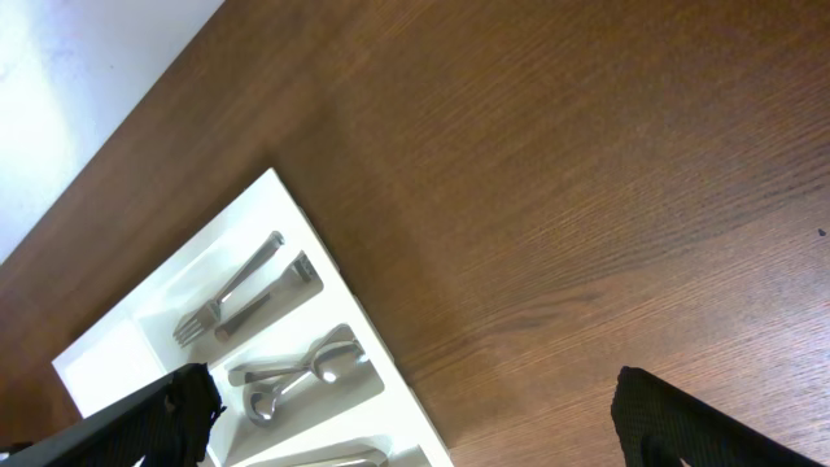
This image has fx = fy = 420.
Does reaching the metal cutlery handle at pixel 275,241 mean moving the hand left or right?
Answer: left
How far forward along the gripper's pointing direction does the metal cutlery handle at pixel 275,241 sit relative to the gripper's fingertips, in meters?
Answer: 0.312
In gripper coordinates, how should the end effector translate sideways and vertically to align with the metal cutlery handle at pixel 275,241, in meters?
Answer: left 0.140; down 0.116
